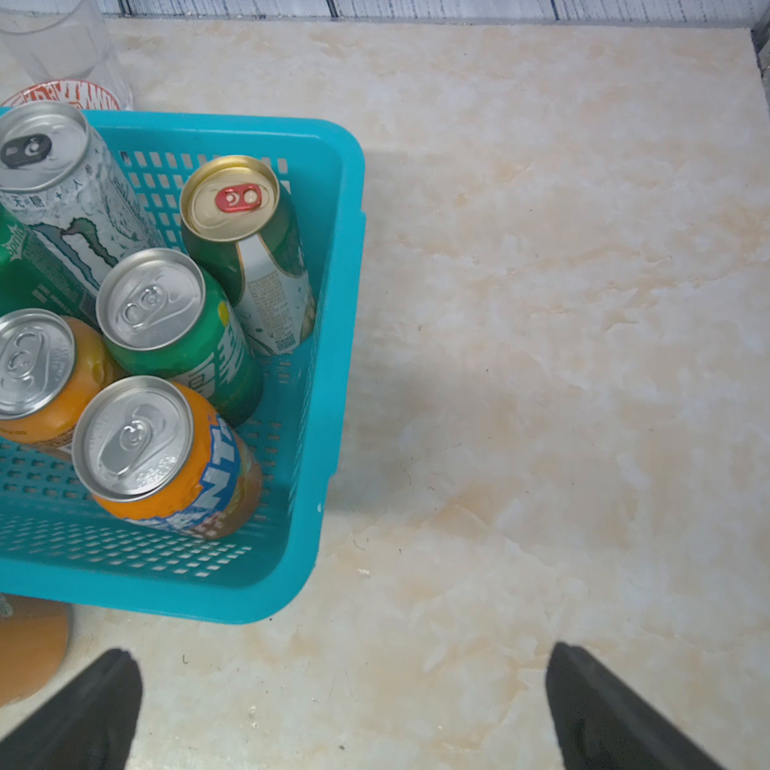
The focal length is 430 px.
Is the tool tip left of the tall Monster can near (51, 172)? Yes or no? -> no
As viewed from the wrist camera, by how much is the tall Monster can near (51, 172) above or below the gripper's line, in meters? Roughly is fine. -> I'd say 0.09 m up.
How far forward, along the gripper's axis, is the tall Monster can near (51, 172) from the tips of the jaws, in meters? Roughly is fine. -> I'd say 0.16 m.
